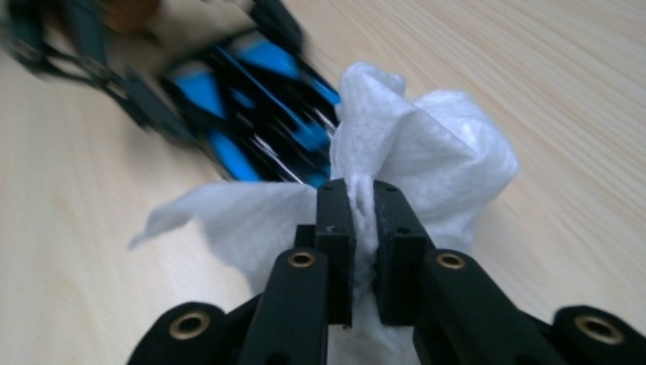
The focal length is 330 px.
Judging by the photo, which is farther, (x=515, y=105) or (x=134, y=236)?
(x=515, y=105)

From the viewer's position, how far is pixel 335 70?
7.76 inches

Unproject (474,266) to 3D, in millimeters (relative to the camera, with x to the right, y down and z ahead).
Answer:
(30, 17, 65)

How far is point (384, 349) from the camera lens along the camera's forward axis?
0.082 metres

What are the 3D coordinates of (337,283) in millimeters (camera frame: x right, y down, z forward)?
(3, 22, 73)

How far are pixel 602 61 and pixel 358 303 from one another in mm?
216

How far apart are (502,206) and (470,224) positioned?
44 mm

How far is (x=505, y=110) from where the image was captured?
174mm

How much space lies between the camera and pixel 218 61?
164 mm

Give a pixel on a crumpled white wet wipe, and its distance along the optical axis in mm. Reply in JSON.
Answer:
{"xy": [412, 160], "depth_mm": 104}

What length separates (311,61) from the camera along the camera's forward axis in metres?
0.203

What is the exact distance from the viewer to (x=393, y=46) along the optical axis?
0.684 feet

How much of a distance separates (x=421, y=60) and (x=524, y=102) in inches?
2.46

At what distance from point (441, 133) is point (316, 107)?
74 mm

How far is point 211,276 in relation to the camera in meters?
0.130

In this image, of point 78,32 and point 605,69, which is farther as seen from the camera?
point 605,69

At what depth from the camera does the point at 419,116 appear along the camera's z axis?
9.8 cm

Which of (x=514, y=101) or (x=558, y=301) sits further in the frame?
(x=514, y=101)
